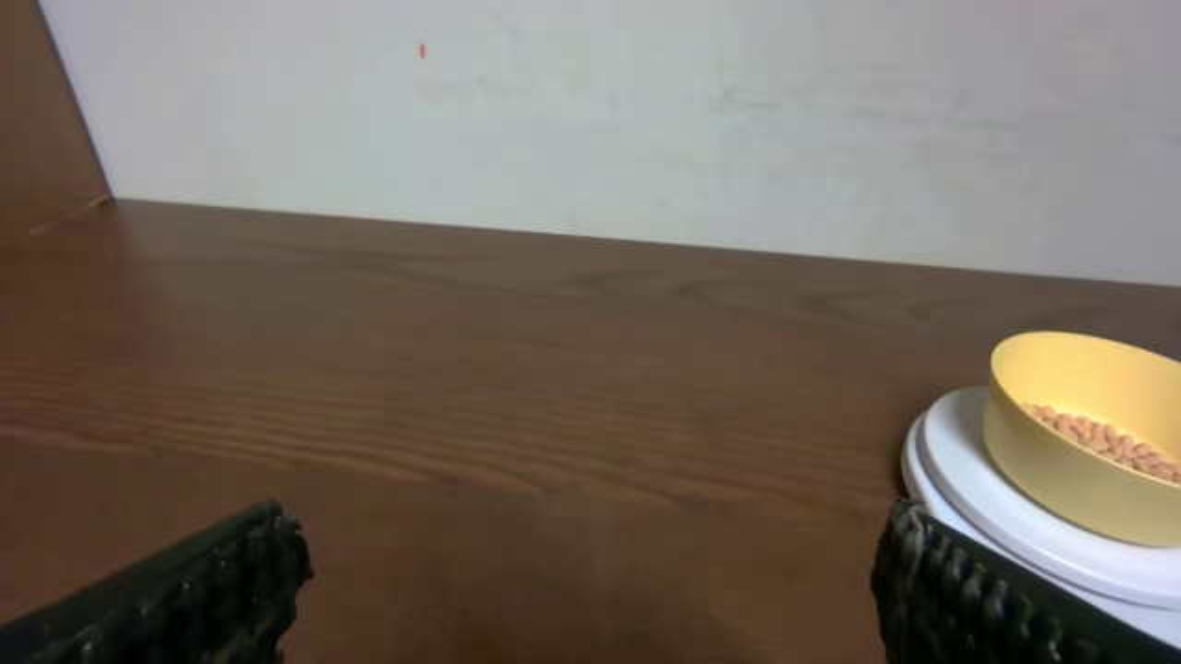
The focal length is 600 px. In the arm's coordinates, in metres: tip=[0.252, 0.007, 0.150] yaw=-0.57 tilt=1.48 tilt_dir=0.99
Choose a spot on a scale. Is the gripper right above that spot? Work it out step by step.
Scale: pixel (1121, 574)
Spot straight below the gripper: below the image
Gap right in the image: about 0.231 m
Gap up in the image: about 0.098 m
Image right, in the arm's axes = (cos(yaw), sin(yaw)) = (cos(-0.57), sin(-0.57)) = (0.842, -0.540)
Image up, in the arm's axes = (-sin(yaw), cos(yaw)) = (0.540, 0.842)
Move = gap right * image right + gap up * image up = 0.231 * (0.842, -0.540) + 0.098 * (0.540, 0.842) = (0.247, -0.042) m
Target = tip + move = (0.252, 0.007) + (0.247, -0.042) = (0.499, -0.035) m
Distance to move = sqrt(0.247^2 + (-0.042)^2) = 0.251 m
Lined up (within 0.02 m)? 0.251 >= 0.02, so no
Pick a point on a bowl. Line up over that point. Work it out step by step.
Bowl: pixel (1080, 375)
Spot straight below the gripper: below the image
Gap right in the image: about 0.270 m
Gap up in the image: about 0.200 m
Image right, in the arm's axes = (cos(yaw), sin(yaw)) = (cos(-0.57), sin(-0.57)) = (0.842, -0.540)
Image up, in the arm's axes = (-sin(yaw), cos(yaw)) = (0.540, 0.842)
Move = gap right * image right + gap up * image up = 0.270 * (0.842, -0.540) + 0.200 * (0.540, 0.842) = (0.335, 0.023) m
Target = tip + move = (0.252, 0.007) + (0.335, 0.023) = (0.587, 0.030) m
Distance to move = sqrt(0.335^2 + 0.023^2) = 0.336 m
Lined up already (within 0.02 m)? 0.336 >= 0.02, so no
